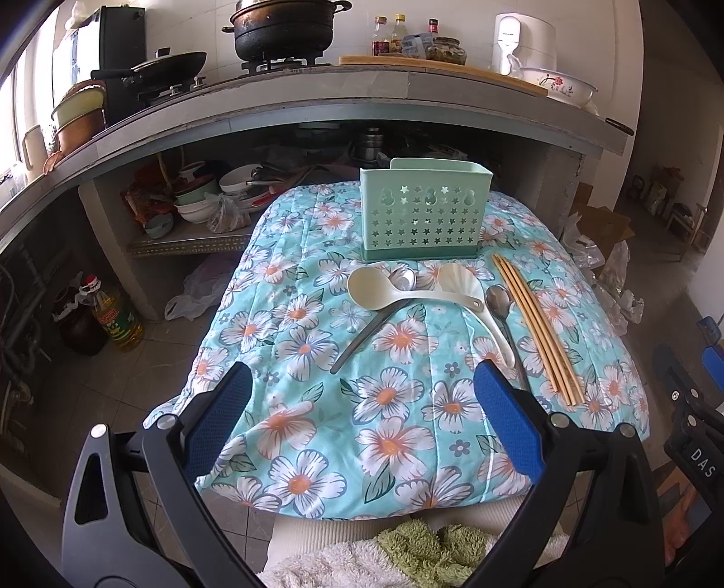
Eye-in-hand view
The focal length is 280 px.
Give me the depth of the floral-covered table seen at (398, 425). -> 23.4 centimetres.
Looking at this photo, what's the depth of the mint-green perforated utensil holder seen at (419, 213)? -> 37.1 centimetres.
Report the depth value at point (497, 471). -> 18.4 centimetres.
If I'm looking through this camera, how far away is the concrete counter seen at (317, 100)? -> 42.7 centimetres.
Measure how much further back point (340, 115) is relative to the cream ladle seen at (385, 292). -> 11.9 centimetres.
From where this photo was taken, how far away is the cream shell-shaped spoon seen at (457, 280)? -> 37.7 centimetres.
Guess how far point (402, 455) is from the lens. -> 20.4 centimetres.
